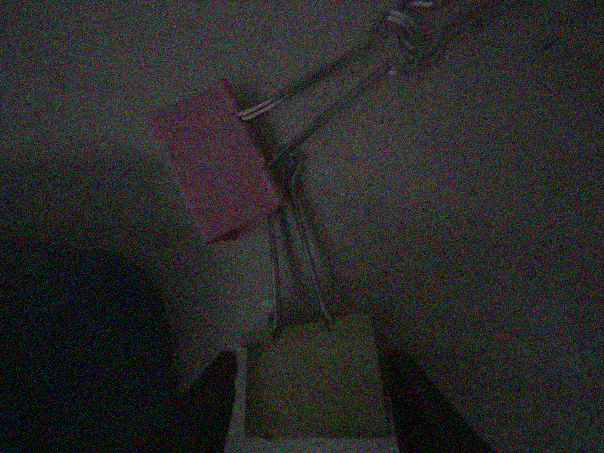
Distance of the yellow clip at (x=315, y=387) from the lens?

88 mm

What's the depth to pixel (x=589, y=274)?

76 mm

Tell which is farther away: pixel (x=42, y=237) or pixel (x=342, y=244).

pixel (x=42, y=237)

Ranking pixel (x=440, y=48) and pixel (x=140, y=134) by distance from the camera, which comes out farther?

pixel (x=140, y=134)

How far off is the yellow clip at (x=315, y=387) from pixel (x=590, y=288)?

93 mm

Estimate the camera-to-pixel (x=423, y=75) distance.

88 mm

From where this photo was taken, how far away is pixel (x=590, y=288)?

76 mm

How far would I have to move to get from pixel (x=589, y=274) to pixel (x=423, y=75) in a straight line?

81 mm

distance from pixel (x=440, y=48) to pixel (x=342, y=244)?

73 mm

